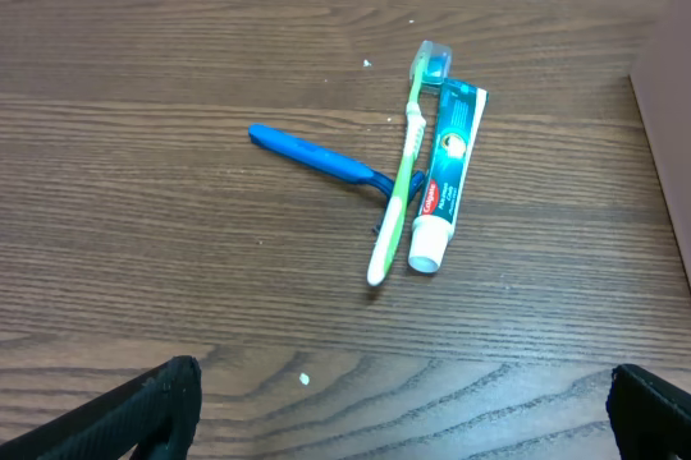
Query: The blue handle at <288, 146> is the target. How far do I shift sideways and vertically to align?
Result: 70 mm to the left, 10 mm up
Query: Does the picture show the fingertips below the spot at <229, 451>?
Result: no
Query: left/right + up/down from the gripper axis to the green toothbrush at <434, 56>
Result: 18 mm to the right, 54 mm up
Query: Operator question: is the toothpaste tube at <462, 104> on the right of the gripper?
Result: yes
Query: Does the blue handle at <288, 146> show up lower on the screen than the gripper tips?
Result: no
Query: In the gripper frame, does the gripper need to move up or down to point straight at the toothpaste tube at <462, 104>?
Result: up
